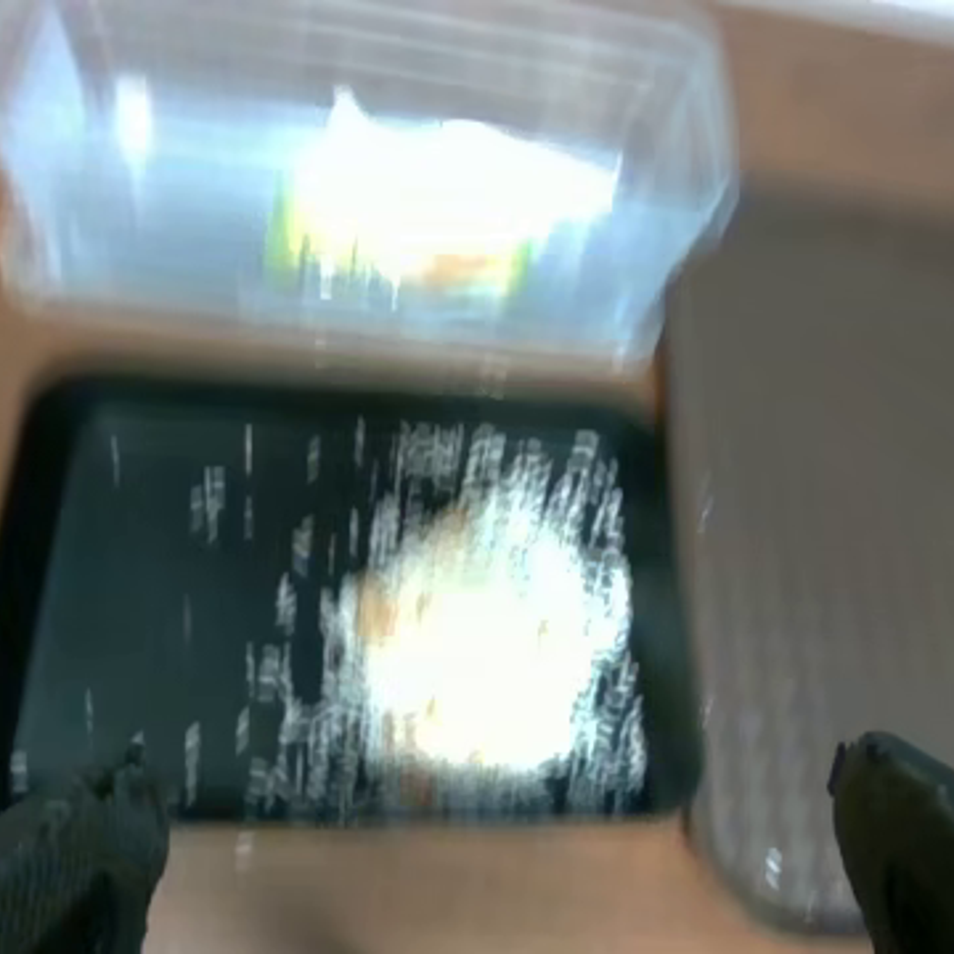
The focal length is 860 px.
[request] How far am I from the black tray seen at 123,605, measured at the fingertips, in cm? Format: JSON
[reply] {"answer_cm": 30}
